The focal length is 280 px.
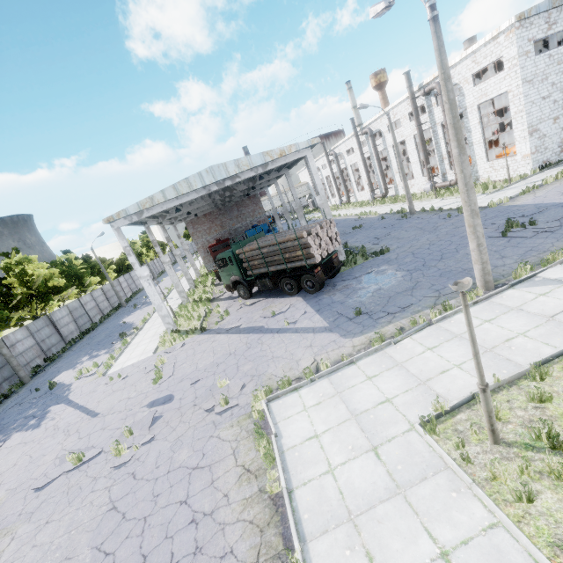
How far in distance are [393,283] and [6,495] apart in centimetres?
1653

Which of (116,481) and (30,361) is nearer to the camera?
(116,481)

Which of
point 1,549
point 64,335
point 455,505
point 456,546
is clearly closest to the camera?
point 456,546

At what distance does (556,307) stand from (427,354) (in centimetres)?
375

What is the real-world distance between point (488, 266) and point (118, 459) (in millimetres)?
13670

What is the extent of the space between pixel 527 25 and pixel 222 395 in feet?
106

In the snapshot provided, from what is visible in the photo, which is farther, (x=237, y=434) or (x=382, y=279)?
(x=382, y=279)

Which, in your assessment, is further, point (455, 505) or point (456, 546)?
point (455, 505)

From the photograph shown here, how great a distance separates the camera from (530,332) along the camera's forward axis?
7.44 meters

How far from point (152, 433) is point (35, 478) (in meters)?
4.29

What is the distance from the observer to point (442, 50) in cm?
806

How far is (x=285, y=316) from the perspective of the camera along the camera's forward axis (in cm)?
1468

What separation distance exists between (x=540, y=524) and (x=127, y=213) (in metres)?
19.7

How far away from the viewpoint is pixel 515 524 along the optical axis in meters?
4.11

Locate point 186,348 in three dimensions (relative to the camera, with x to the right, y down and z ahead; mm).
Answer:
(-5301, 3737, 15633)

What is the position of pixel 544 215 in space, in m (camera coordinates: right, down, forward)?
(13.41, -3.39, 14.38)

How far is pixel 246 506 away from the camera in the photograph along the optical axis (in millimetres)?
5879

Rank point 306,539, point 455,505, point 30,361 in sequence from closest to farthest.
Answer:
point 455,505, point 306,539, point 30,361

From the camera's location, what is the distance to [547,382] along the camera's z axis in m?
5.96

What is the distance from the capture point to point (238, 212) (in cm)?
3841

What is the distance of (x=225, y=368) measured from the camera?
11.8 meters

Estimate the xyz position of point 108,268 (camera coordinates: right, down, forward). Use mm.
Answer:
(-32123, -2370, 52312)

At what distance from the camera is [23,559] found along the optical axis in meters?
6.72
